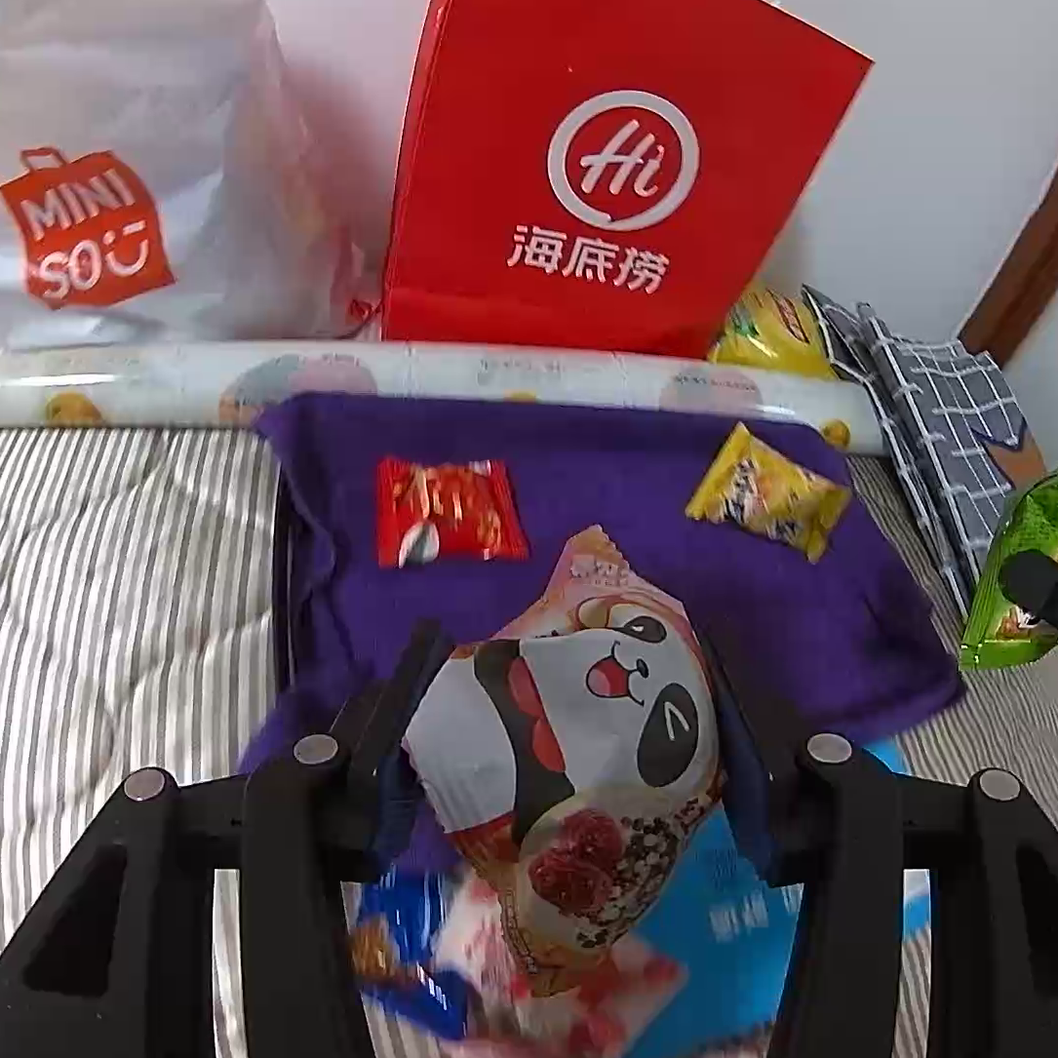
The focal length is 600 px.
true width of the red packet (m):
0.045
the red packet estimated length (m):
0.069
greater camera distance (the red paper bag @ (602, 136), the purple towel):
purple towel
range to the panda-print snack bag @ (581, 739) (m):
0.078
